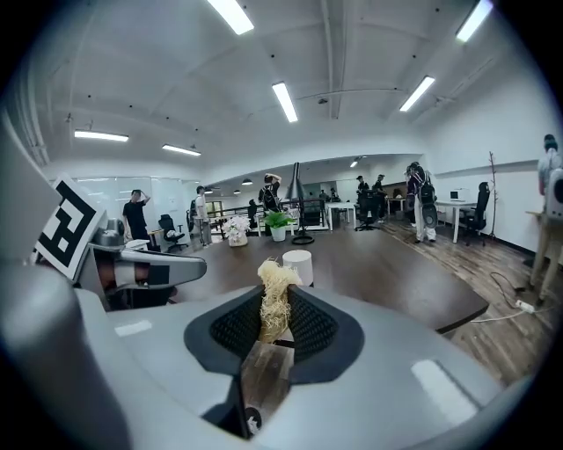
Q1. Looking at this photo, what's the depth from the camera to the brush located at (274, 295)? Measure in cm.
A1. 9.6

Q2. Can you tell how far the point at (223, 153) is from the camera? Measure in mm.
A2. 4199

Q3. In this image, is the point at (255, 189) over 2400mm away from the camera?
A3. Yes

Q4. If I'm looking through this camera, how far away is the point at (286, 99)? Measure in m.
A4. 1.862

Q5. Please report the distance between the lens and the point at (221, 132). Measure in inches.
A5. 149.7

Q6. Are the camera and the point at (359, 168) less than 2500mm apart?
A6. No

